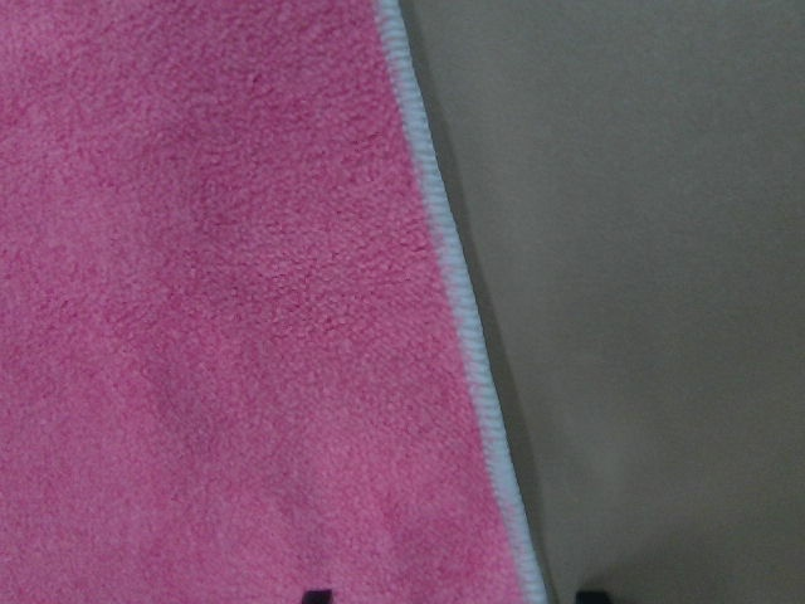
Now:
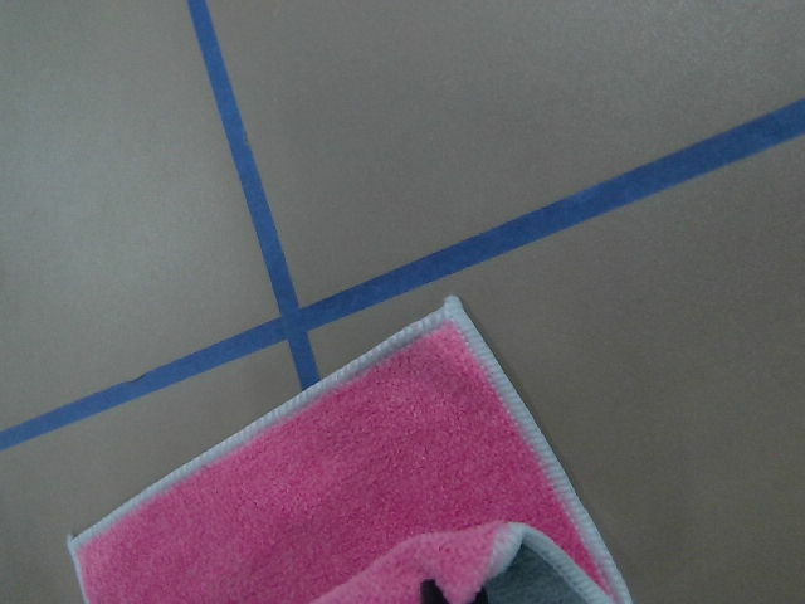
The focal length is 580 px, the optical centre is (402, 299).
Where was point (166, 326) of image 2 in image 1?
out of view
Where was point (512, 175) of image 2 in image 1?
out of view
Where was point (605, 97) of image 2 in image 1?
out of view
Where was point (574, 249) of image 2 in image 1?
out of view
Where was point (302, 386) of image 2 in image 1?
out of view
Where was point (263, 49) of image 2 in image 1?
out of view
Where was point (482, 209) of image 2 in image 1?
out of view
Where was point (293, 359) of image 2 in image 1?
out of view
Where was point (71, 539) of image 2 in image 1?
out of view
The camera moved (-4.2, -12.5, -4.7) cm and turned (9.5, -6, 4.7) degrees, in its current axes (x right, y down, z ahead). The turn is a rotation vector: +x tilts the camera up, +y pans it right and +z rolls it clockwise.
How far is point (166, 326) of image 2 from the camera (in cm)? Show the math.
In image 1: out of view, so can't triangulate
Estimated depth ≈ 27.4 cm
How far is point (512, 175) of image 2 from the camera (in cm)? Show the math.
In image 1: out of view, so can't triangulate
Estimated depth ≈ 21.0 cm
